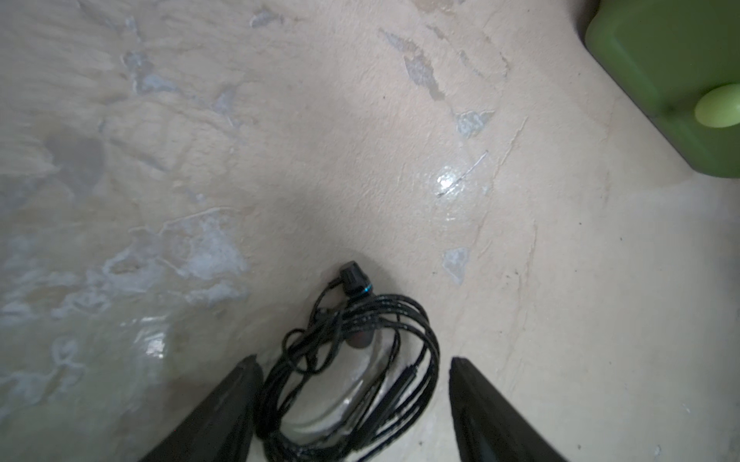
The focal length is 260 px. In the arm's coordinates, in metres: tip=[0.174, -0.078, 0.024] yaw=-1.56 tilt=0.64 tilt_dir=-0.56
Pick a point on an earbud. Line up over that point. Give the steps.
Earbud: at (354, 278)
Going straight down, the gripper lands at: (347, 357)
Offset right in the image ≈ 0.000 m
Offset up in the image ≈ 0.031 m
Image right, in the arm's axes = (cos(yaw), sin(yaw)) = (cos(-1.56), sin(-1.56)) = (0.011, -1.000)
Image up, in the arm's axes = (-sin(yaw), cos(yaw)) = (1.000, 0.011)
Move = offset right · image right + offset up · image up = 0.000 · (0.011, -1.000) + 0.031 · (1.000, 0.011) = (0.031, 0.000) m
New position = tip + move = (0.174, -0.078) + (0.031, 0.000) = (0.205, -0.078) m
Distance to move = √(0.031² + 0.000²) = 0.031 m
Lined up to begin with (within 0.02 m)? 0.031 ≥ 0.02, so no
